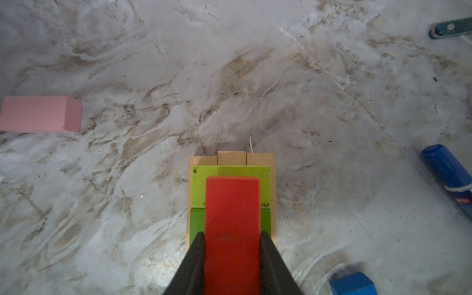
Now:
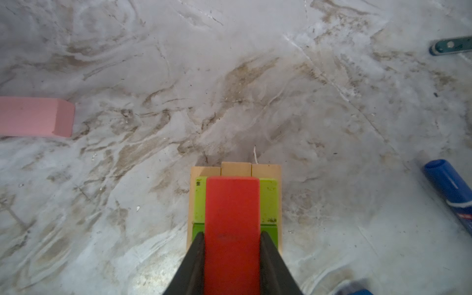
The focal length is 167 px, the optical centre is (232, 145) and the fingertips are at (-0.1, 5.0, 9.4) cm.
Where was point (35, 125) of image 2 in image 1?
[47, 122]
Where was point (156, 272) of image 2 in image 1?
[160, 254]
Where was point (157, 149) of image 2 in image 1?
[158, 141]
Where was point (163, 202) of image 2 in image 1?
[164, 191]
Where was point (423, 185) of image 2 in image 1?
[420, 170]
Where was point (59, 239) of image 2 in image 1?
[72, 225]
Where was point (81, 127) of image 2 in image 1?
[88, 123]
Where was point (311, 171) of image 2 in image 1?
[306, 159]
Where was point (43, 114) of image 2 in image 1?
[54, 112]
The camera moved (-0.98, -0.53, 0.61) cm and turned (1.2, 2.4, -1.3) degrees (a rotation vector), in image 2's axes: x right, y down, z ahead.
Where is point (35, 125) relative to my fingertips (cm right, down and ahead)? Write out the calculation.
Same point in image 1: (47, 122)
Lens distortion: small
With the camera's turn undone = (47, 122) rotated by (-1.2, -2.4, 1.3) degrees = (32, 120)
Shift in y = 120 − 125 = -5 px, too small to triangulate
Estimated depth ≈ 13.6 cm
Right of the camera = (x − centre x) × depth / focal length = (35 − 232) × 13.6 / 167 = -16.0 cm
Down from the camera = (y − centre y) × depth / focal length = (125 − 145) × 13.6 / 167 = -1.6 cm
From the fingertips = (right, down, depth) − fingertips = (-16.0, -1.6, 13.6) − (-0.1, 5.0, 9.4) = (-15.9, -6.6, 4.2) cm
Is that point where the fingertips would close? no
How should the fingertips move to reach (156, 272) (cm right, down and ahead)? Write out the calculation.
Same point in image 1: (160, 254)
Lens distortion: small, but non-square pixels can throw off triangulation
Estimated depth ≈ 13.8 cm
Right of the camera ≈ -6.3 cm
Down from the camera ≈ 9.8 cm
From the fingertips = (right, down, depth) − fingertips = (-6.3, 9.8, 13.8) − (-0.1, 5.0, 9.4) = (-6.2, 4.8, 4.4) cm
Is that point where the fingertips would close? no
